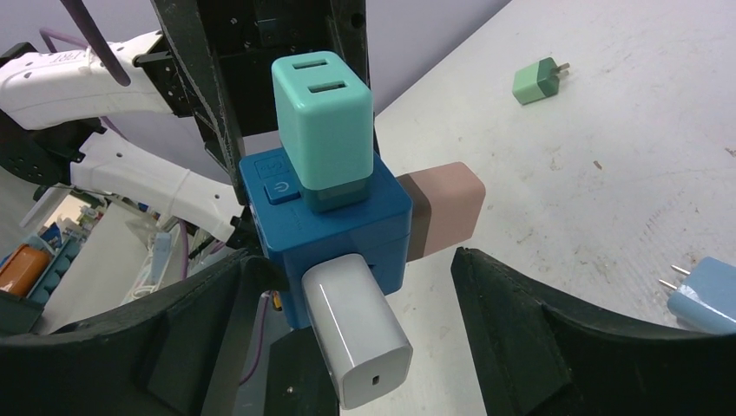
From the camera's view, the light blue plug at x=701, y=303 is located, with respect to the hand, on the right.
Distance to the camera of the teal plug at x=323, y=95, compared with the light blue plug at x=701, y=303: closer.
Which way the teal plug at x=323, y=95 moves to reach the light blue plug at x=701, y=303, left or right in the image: right.
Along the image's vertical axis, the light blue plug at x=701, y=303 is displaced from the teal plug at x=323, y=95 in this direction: down.
